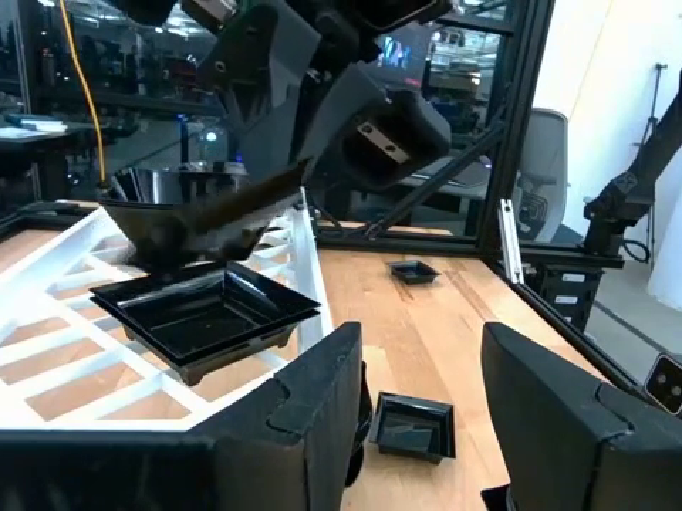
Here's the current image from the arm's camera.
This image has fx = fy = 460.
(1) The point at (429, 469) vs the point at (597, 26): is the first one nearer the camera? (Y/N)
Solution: Y.
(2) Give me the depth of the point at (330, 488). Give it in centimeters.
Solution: Looks like 7.3 centimetres.
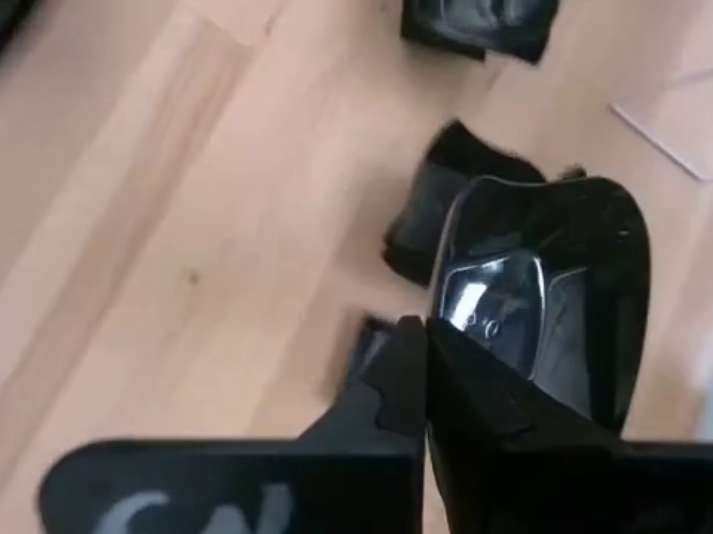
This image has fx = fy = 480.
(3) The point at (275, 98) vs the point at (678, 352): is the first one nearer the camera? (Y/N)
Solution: Y.
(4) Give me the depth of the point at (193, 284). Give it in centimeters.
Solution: Looks like 26.3 centimetres.
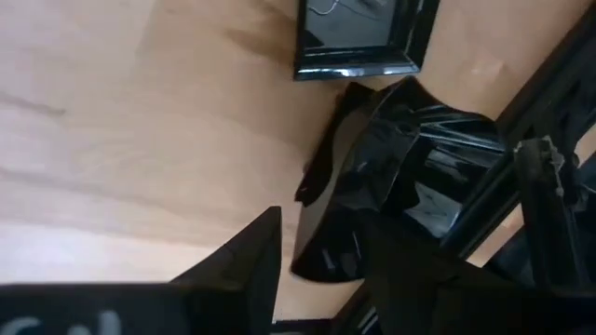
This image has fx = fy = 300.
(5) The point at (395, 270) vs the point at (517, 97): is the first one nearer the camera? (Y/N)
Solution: Y.
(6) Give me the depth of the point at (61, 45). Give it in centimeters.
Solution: Looks like 9.9 centimetres.
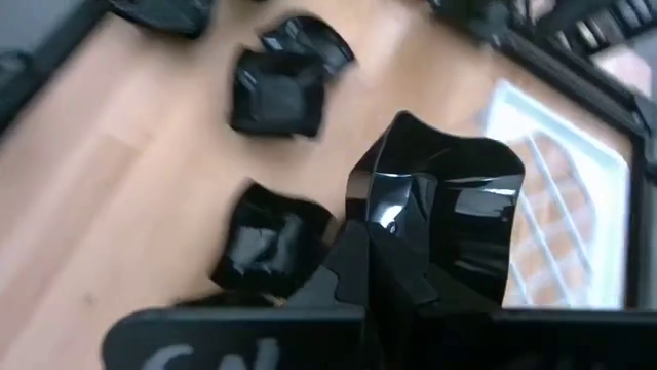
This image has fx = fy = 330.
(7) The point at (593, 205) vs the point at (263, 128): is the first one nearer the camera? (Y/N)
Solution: N.
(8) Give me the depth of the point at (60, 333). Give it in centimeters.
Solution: Looks like 25.3 centimetres.
